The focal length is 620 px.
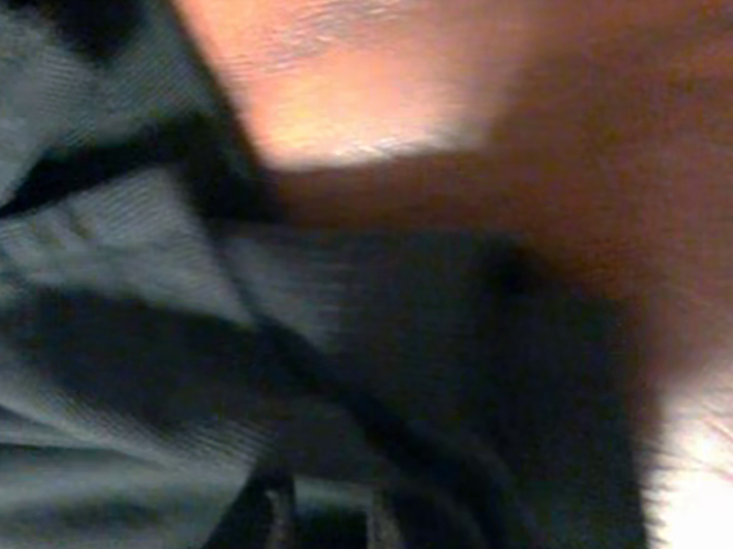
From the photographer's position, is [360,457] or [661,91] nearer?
[661,91]

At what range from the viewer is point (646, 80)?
0.218 feet

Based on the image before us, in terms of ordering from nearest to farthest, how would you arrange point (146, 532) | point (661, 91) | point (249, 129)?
point (661, 91), point (249, 129), point (146, 532)

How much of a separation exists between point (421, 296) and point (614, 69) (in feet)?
0.114

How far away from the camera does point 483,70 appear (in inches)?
2.84

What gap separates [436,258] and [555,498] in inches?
1.48

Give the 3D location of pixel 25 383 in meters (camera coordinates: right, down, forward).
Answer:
(-0.066, 0.021, 0.114)

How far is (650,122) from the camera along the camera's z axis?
6.8 cm

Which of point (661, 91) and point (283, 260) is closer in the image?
point (661, 91)

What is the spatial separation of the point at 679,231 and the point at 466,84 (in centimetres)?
3.0

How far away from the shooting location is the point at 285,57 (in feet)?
0.264

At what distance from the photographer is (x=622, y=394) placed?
0.082 m

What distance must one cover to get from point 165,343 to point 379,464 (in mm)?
42

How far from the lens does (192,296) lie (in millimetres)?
98

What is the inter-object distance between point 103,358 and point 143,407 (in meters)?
0.013

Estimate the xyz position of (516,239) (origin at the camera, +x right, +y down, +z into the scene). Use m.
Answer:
(0.019, -0.004, 0.079)

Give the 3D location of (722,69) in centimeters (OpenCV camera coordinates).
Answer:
(3.6, -2.1, 6.4)

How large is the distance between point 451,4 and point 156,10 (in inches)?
1.62

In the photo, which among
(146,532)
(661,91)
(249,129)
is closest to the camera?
(661,91)

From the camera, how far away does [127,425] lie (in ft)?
0.343

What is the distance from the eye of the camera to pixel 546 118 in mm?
72

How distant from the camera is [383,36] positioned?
2.94 inches

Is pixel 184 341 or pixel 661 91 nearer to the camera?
pixel 661 91
